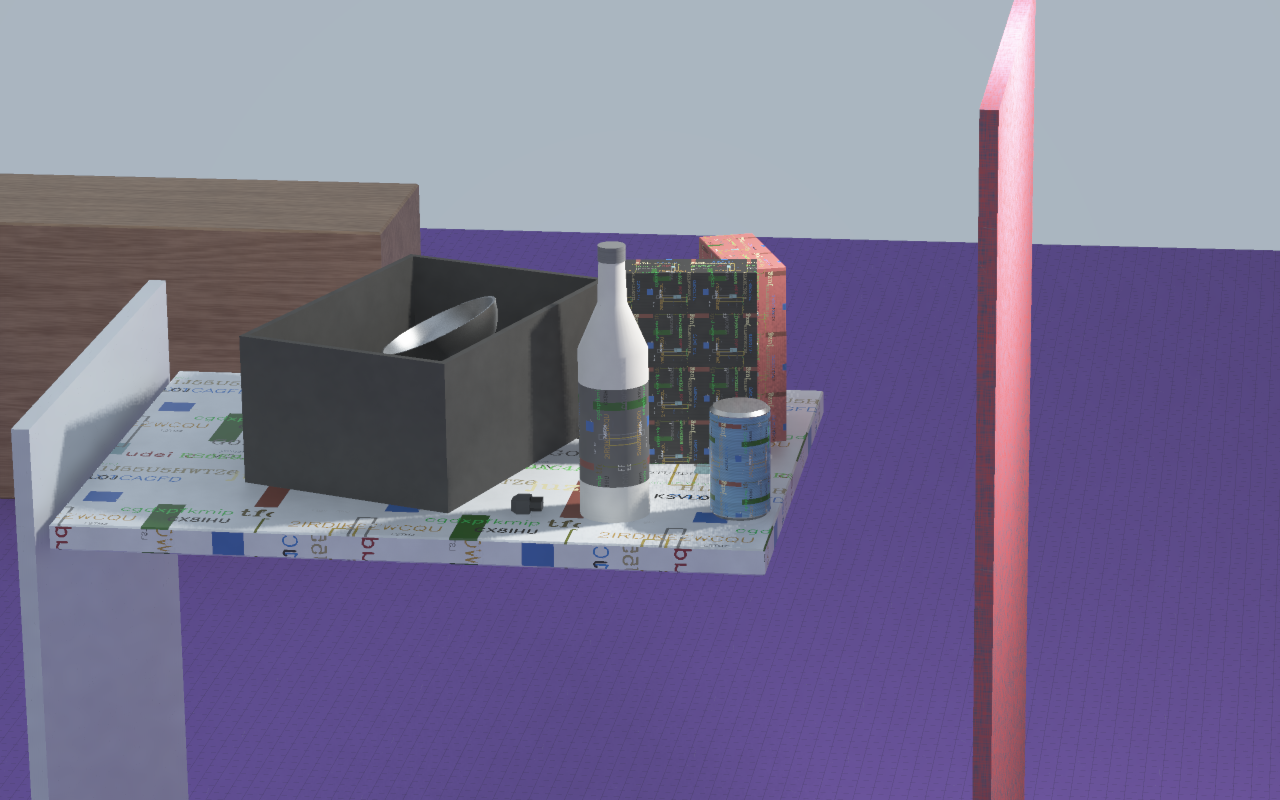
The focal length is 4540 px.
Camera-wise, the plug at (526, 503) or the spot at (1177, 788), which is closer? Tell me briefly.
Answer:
The plug at (526, 503), by the look of it.
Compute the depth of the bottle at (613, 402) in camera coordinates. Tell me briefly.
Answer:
That's 4.87 m.
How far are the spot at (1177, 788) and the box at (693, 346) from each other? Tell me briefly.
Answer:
I get 1.89 m.
